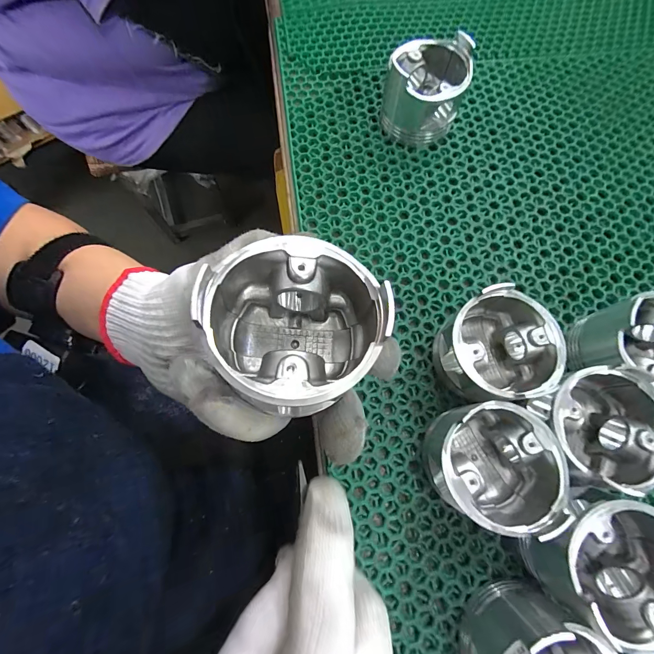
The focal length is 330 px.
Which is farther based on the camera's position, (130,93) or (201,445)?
(130,93)

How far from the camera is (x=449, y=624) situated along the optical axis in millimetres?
207

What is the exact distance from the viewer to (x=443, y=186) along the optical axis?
30.0 cm

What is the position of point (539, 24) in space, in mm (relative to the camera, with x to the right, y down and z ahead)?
(236, -336, 362)

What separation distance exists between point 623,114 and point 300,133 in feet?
1.062

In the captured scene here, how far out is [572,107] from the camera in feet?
1.074

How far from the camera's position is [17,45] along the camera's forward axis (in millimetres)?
442

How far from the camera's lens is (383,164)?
30.7 centimetres

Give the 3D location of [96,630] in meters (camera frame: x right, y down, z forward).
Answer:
(-0.113, 0.149, 0.160)

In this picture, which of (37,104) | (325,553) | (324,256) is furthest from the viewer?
(37,104)

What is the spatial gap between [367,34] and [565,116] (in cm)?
22.1

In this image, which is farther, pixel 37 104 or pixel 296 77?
pixel 37 104

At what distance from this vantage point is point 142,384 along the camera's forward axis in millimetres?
330

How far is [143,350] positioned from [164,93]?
0.546 metres

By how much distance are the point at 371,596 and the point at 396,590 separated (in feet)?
0.339

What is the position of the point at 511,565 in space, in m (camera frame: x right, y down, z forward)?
(0.122, 0.157, 0.215)

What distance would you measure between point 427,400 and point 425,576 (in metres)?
0.114

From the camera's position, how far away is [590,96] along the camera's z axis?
1.089 feet

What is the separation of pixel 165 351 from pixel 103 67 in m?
0.548

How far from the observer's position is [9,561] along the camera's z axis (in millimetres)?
134

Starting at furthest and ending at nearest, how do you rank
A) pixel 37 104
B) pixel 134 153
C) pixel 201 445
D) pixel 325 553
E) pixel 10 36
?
pixel 134 153 > pixel 37 104 > pixel 10 36 > pixel 201 445 > pixel 325 553

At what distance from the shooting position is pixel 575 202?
0.966 feet

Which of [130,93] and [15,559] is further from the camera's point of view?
[130,93]
